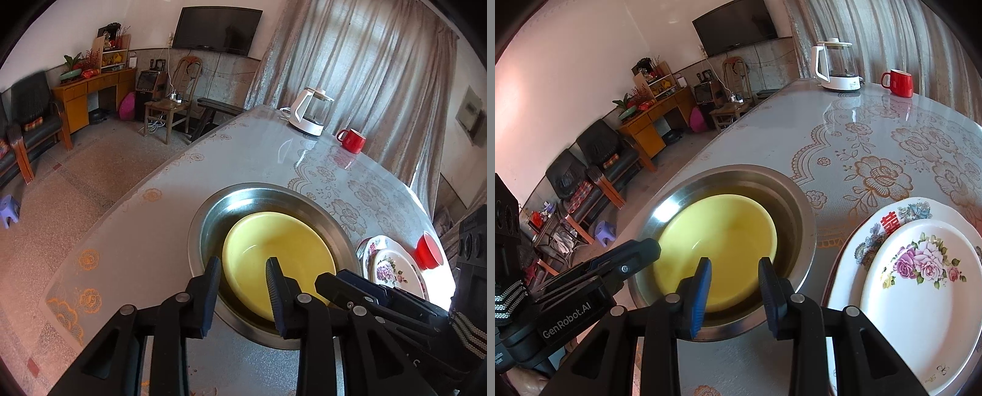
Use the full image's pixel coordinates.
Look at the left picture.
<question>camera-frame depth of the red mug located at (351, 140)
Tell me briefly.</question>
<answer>Somewhere near 625 mm.</answer>
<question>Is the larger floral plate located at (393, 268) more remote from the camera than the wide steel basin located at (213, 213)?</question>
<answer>Yes.</answer>
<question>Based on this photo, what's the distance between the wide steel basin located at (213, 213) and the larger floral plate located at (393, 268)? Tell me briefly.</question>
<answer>I'd say 299 mm.</answer>
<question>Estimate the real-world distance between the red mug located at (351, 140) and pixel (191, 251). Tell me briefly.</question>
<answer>Roughly 762 mm in a straight line.</answer>
